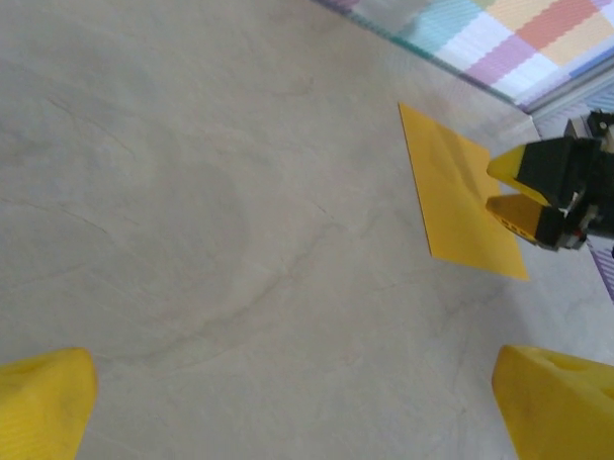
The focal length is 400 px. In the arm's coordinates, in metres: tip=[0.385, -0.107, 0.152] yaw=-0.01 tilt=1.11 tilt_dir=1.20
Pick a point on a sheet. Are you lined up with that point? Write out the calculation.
Sheet: at (452, 192)
Spot straight below the gripper: (128, 412)
Gap right in the image ≈ 0.312 m
Gap up in the image ≈ 0.241 m
Image right, in the arm's axes = (cos(yaw), sin(yaw)) = (cos(-0.01), sin(-0.01)) = (1.000, -0.010)
Image up, in the arm's axes = (-sin(yaw), cos(yaw)) = (0.010, 1.000)
Move = gap right · image right + gap up · image up = 0.312 · (1.000, -0.010) + 0.241 · (0.010, 1.000) = (0.314, 0.238) m
New position = tip + move = (0.385, -0.107) + (0.314, 0.238) = (0.699, 0.131) m
Distance to move = √(0.314² + 0.238²) = 0.394 m
Lined up (within 0.02 m)? 0.394 ≥ 0.02, so no
